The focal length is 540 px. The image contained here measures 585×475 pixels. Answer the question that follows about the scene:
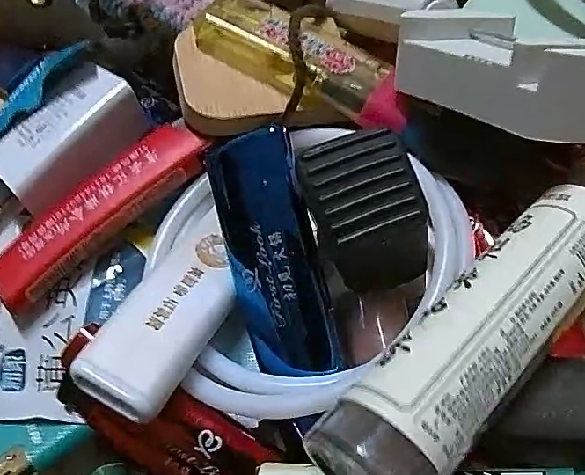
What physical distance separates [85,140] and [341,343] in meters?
0.098

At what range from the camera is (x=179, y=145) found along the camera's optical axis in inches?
6.07

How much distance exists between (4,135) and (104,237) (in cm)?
5.7

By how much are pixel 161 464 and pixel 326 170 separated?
0.253 ft

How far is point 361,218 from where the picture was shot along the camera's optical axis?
0.114 m

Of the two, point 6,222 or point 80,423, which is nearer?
point 80,423

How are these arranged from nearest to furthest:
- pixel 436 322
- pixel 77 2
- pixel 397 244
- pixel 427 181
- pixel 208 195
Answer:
pixel 436 322, pixel 397 244, pixel 427 181, pixel 208 195, pixel 77 2

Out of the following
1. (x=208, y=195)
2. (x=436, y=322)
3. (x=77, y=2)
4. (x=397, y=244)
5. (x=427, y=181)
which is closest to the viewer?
(x=436, y=322)

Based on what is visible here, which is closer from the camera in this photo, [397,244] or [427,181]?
[397,244]

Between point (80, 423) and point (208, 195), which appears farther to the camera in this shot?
point (208, 195)

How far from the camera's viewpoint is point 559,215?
109mm

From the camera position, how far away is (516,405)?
10.4cm

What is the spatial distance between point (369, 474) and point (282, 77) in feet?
0.365

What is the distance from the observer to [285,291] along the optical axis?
4.93 inches

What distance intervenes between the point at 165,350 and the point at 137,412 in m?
0.015

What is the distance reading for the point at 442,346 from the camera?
0.092 metres

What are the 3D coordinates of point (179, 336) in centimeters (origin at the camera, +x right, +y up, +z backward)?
(-2.6, -2.1, -12.0)

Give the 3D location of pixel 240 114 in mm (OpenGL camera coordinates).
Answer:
(-16, 34, -150)

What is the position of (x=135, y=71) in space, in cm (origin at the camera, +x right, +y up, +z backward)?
(-6.0, 6.2, -18.8)

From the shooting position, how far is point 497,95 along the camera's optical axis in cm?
11.5

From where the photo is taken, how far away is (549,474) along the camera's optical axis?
90 mm

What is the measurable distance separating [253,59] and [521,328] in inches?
4.21

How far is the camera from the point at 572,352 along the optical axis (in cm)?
11.5
